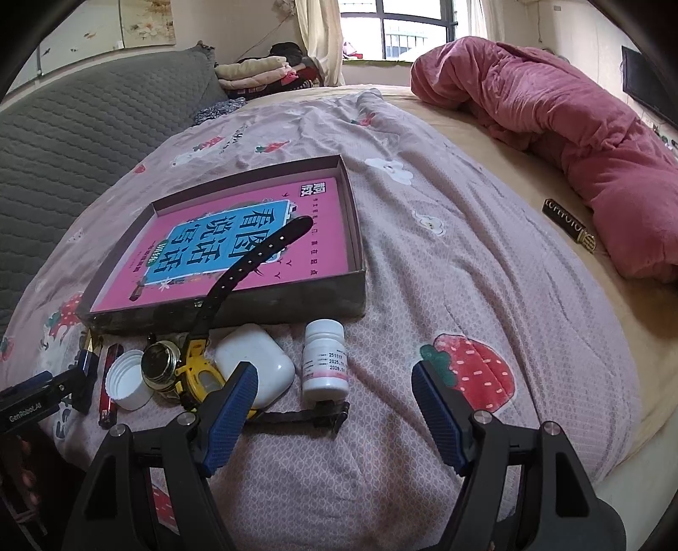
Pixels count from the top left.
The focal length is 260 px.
Operator: Pick the nearer of point 350,78 and point 246,123. Reply in plain English.
Robot: Point 246,123 is closer to the camera.
Operator: Determine the distance from point 228,413 to point 488,207. Measure in cm. Roughly is fine. Reply in plain English.
Robot: Just about 31 cm.
Operator: What depth would a depth sensor at the camera report for point 391,300, in cm? Roughly is fine. Reply in plain English.
Robot: Close to 19 cm.
Operator: In terms of depth, which comes first from the camera: point 488,207 or point 228,413? Reply in plain English.
Robot: Point 228,413 is nearer.
Operator: What's the 3D distance point 391,300 to point 320,93, in cm? Roughly is fine. Reply in plain English.
Robot: About 139 cm.
Operator: How far from the camera would you say point 284,123 is, in cm? Roughly is fine. Reply in plain English.
Robot: Roughly 57 cm from the viewpoint.
Operator: Along the viewing direction, how far away is point 320,93, in cm? Roughly is fine. Reply in plain English.
Robot: 106 cm, roughly.
